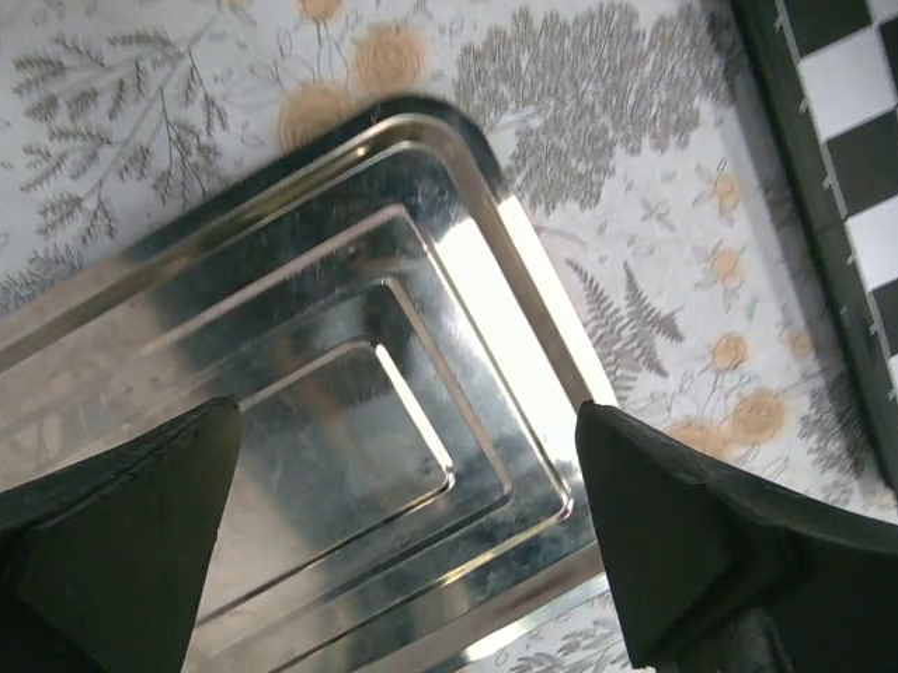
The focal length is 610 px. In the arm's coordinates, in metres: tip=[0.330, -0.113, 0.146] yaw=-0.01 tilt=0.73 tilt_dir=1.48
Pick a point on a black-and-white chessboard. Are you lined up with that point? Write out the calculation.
Black-and-white chessboard: at (883, 70)
Where the gripper would land if lowered vertically: (391, 340)
Gap right in the picture ≈ 0.212 m
Gap up in the picture ≈ 0.118 m
Picture right, in the arm's axes = (cos(yaw), sin(yaw)) = (cos(-0.01), sin(-0.01)) = (1.000, -0.010)
Picture up, in the arm's axes = (-sin(yaw), cos(yaw)) = (0.010, 1.000)
Move = gap right × picture right + gap up × picture up = 0.212 × (1.000, -0.010) + 0.118 × (0.010, 1.000) = (0.213, 0.116) m
Target = tip + move = (0.330, -0.113) + (0.213, 0.116) = (0.543, 0.003) m
Distance to move = √(0.213² + 0.116²) = 0.243 m
Lined up (within 0.02 m)? 0.243 ≥ 0.02, so no
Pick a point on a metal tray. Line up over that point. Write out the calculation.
Metal tray: at (345, 297)
Where the gripper would land if lowered vertically: (391, 340)
Gap right in the picture ≈ -0.020 m
Gap up in the picture ≈ 0.020 m
Picture right, in the arm's axes = (cos(yaw), sin(yaw)) = (cos(-0.01), sin(-0.01)) = (1.000, -0.010)
Picture up, in the arm's axes = (-sin(yaw), cos(yaw)) = (0.010, 1.000)
Move = gap right × picture right + gap up × picture up = -0.020 × (1.000, -0.010) + 0.020 × (0.010, 1.000) = (-0.020, 0.020) m
Target = tip + move = (0.330, -0.113) + (-0.020, 0.020) = (0.310, -0.093) m
Distance to move = √((-0.020)² + 0.020²) = 0.028 m
Already lined up (within 0.02 m)? 0.028 ≥ 0.02, so no
